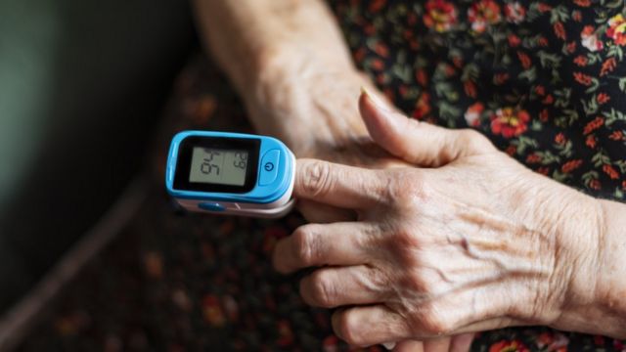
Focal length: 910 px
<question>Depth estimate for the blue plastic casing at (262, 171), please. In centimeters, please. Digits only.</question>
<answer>41.6</answer>
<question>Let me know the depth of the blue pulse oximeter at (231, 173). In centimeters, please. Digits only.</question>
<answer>41.8</answer>
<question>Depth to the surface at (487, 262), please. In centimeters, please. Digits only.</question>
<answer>43.4</answer>
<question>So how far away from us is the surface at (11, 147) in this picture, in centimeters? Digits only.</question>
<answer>53.8</answer>
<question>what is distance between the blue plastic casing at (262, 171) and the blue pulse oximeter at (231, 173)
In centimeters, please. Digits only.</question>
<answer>1.5</answer>
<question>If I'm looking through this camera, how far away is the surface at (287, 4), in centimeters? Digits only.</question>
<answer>53.1</answer>
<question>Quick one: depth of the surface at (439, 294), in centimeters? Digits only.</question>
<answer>42.6</answer>
